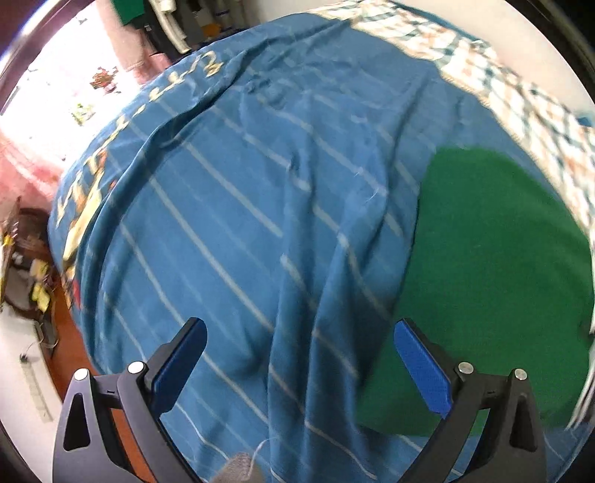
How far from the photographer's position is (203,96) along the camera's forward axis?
282 millimetres

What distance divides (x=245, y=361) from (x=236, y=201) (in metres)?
0.161

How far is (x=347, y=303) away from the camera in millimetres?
189

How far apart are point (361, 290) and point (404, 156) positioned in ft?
0.551

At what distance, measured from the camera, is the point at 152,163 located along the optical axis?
24.9cm

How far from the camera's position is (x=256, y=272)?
0.210m

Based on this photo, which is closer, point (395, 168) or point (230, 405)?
point (230, 405)

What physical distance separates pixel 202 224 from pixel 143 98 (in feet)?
1.245

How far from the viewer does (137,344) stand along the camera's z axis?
18.9 cm

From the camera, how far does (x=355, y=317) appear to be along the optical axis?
18.9 centimetres

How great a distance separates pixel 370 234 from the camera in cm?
20.6

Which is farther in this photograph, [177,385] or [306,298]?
[306,298]

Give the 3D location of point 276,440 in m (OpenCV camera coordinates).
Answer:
(-0.020, 0.172, 0.151)

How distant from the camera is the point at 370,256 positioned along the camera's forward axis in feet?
0.669

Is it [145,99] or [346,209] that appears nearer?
[346,209]

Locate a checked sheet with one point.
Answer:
(513, 93)

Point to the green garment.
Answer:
[495, 282]

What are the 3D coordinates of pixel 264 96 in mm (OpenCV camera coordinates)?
(-51, -230, 282)

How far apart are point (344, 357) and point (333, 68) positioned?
41.8 centimetres
